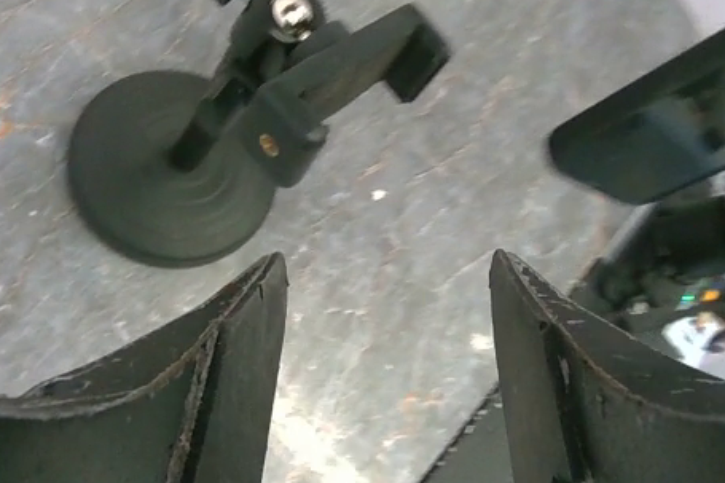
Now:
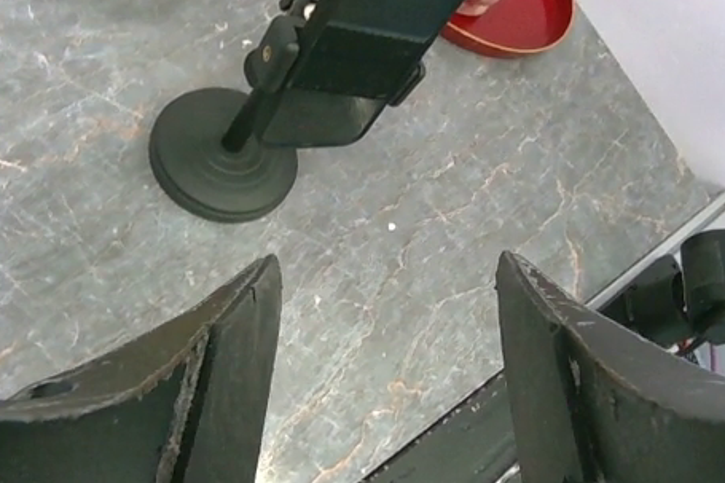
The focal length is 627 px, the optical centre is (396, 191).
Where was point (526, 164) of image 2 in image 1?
[532, 74]
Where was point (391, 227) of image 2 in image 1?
[377, 195]
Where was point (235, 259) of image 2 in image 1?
[179, 288]
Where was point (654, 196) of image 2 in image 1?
hidden
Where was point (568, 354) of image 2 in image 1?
on the gripper
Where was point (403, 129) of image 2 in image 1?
hidden
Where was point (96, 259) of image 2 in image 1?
out of view
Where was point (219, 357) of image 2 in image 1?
on the gripper
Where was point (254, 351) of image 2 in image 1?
on the gripper
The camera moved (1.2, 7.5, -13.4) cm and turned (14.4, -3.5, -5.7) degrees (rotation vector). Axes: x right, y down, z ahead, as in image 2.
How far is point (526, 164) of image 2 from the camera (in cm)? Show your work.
In image 1: (532, 74)
Lens distortion: small
Without the rotation = (532, 74) rotated by (-14.4, 3.5, 5.7) degrees = (574, 248)
Parallax in y = 248 - 164 = 84 px
Pixels from centre = 248 - 191 = 57 px
Depth = (focal length * move down - pixels from centre * move ahead) / parallax = (627 * 7.5 - 57 * (-13.4)) / 84 = (4702.5 - (-763.8)) / 84 = 5466.3 / 84 = 65.1 cm
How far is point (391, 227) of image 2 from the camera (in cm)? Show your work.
In image 1: (377, 195)
Lens distortion: small
Without the rotation = (377, 195) rotated by (-14.4, 3.5, 5.7) degrees = (407, 356)
Parallax in y = 356 - 227 = 129 px
Pixels from centre = 356 - 191 = 165 px
Depth = (focal length * move down - pixels from centre * move ahead) / parallax = (627 * 7.5 - 165 * (-13.4)) / 129 = (4702.5 - (-2211)) / 129 = 6913.5 / 129 = 53.6 cm
